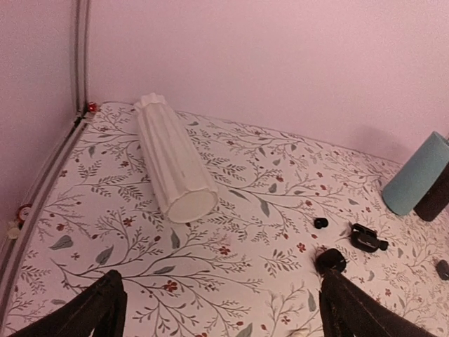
(1) If the arm must grab whichever item is horizontally nearer the right edge of the image, which does it take, the teal vase or the white ribbed cylinder seen at [184, 186]? Return JSON.
Solution: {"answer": "the teal vase"}
(2) If the column index for the white ribbed cylinder seen at [184, 186] were accidentally copied from the teal vase, would it be too large or too small, with columns numbered left to right? Return JSON.
Solution: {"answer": "too large"}
(3) Cutting a taut straight cable from the camera to each object, which object, the teal vase or the white ribbed cylinder seen at [184, 186], gets the shorter cable? Return JSON.
Solution: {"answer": "the white ribbed cylinder"}
